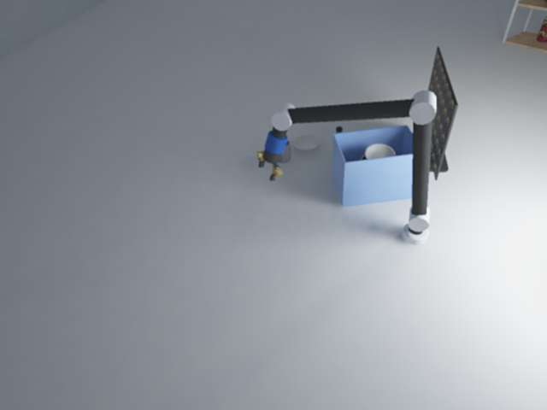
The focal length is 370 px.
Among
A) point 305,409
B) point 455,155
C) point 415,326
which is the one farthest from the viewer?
point 455,155

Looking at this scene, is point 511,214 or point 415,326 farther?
point 511,214

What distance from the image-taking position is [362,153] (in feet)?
5.051

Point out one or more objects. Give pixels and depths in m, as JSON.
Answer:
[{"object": "monitor", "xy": [443, 114], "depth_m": 1.375}, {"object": "bowl", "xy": [379, 151], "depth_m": 1.440}]

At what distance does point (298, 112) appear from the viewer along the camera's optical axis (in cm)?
115.3

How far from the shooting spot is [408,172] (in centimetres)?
138.0

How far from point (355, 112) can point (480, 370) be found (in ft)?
2.560

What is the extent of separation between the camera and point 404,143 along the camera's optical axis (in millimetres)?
1507

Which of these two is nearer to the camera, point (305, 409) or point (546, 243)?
point (305, 409)

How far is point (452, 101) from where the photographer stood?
4.116ft

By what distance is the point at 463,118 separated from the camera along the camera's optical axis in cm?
187.6

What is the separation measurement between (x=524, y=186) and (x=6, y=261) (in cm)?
205.7

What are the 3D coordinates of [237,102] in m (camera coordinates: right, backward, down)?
(-0.220, -2.210, -0.618)

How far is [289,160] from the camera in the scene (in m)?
1.723

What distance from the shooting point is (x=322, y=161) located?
1703 mm

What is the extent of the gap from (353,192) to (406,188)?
0.211 m

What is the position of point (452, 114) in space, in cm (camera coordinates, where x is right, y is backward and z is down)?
(60.9, -124.3, -31.0)

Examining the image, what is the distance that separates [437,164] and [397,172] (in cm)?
17.2
